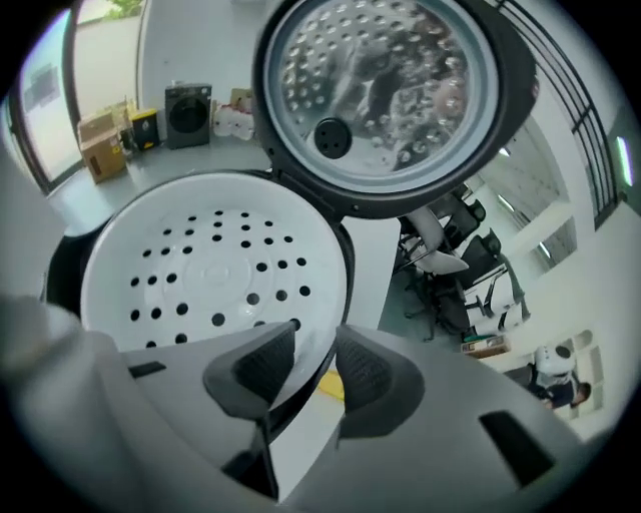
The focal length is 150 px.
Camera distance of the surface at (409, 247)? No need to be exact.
1.27 meters
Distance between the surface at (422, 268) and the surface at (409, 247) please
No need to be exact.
0.22 meters
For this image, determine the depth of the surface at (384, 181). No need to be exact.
0.15 meters
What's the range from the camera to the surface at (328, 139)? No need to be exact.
0.15 meters
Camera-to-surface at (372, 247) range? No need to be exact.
0.52 meters
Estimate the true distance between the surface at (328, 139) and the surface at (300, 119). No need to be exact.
0.04 meters
